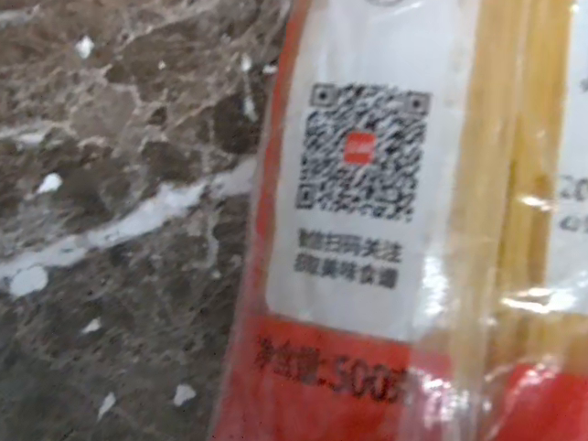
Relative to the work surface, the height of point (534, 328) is 3 centimeters.
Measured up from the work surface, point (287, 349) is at 2 centimeters.
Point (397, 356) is 3 centimeters above the work surface.
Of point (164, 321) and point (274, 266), point (274, 266) is higher.
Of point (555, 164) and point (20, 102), point (20, 102) is lower.
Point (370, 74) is 3 centimeters above the work surface.
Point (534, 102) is 3 centimeters above the work surface.
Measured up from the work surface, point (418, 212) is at 3 centimeters.
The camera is 14 centimeters above the work surface.
